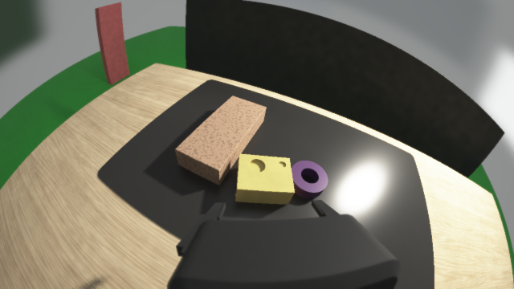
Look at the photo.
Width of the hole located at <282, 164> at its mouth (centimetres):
1.2 centimetres
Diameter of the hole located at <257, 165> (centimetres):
2.5 centimetres
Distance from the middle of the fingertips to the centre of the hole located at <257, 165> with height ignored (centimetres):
10.2 centimetres
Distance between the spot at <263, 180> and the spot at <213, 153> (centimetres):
8.6 centimetres
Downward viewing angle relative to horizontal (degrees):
44 deg
